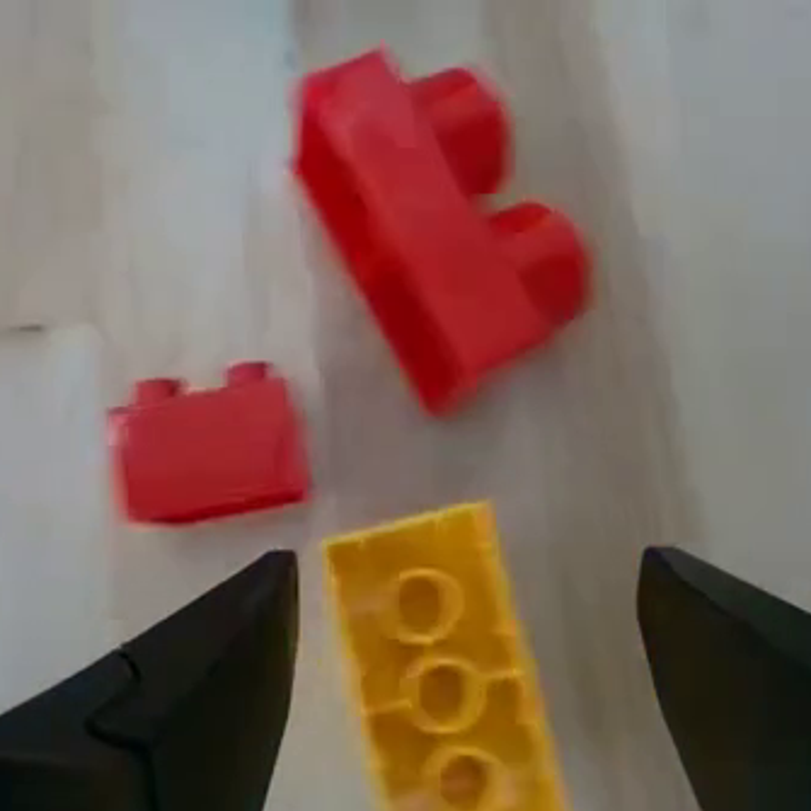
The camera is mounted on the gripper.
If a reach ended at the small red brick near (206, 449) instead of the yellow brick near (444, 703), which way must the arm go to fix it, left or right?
right
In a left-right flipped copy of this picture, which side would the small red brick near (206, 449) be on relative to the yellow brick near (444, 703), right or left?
right
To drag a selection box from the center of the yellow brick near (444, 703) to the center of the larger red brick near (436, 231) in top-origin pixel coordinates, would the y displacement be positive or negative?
negative
